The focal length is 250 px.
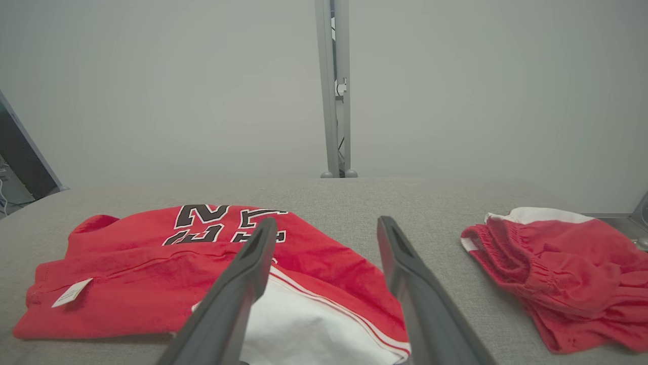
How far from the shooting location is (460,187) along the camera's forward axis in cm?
42.3

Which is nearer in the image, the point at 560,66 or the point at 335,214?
the point at 335,214

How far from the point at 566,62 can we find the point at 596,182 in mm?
398

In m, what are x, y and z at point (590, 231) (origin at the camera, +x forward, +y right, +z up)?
(0.264, 0.294, -0.031)

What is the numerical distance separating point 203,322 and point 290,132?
28.01 inches

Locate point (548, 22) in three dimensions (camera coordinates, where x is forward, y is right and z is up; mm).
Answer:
(530, 504, 407)

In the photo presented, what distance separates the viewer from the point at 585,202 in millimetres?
759

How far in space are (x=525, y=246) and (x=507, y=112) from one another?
559 mm

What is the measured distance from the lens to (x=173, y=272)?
24.0cm

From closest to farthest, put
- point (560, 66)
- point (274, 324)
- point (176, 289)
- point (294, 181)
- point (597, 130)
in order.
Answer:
point (274, 324) → point (176, 289) → point (294, 181) → point (560, 66) → point (597, 130)

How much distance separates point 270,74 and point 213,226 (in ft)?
1.673

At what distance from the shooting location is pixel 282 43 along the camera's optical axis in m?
0.608

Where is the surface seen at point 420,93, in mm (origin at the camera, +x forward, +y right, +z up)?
(644, 252, 283)

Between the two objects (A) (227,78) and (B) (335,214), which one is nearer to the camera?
(B) (335,214)

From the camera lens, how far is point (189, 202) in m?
0.428

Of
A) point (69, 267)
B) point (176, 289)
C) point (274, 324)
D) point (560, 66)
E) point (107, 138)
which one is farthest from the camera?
point (107, 138)

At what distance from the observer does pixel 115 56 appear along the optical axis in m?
0.643

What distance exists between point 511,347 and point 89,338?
36.9 cm

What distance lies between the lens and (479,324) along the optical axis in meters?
0.218

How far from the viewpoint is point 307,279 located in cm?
22.3

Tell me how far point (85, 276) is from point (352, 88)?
2.102ft

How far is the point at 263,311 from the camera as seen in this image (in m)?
0.180
